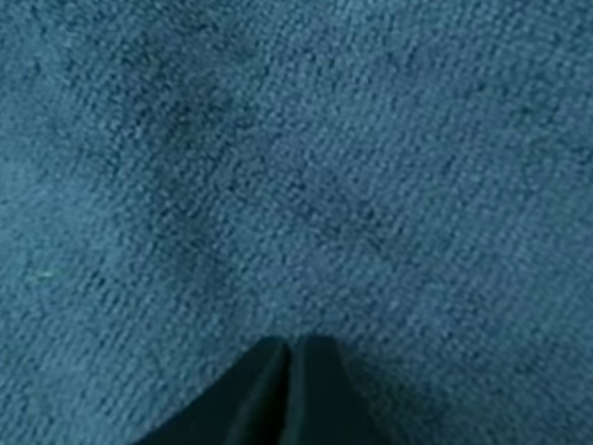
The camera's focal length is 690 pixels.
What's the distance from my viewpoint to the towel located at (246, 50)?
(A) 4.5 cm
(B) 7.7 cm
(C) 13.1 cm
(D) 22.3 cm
(C) 13.1 cm

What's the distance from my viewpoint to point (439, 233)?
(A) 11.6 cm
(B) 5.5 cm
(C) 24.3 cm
(A) 11.6 cm

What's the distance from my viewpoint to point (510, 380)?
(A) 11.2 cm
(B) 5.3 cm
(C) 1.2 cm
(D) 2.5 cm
(A) 11.2 cm

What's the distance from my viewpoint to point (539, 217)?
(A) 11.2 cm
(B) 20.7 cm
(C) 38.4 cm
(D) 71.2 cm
(A) 11.2 cm

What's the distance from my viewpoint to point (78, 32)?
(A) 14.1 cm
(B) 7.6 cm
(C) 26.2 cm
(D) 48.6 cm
(A) 14.1 cm

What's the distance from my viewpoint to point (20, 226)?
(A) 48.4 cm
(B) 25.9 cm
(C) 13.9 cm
(C) 13.9 cm

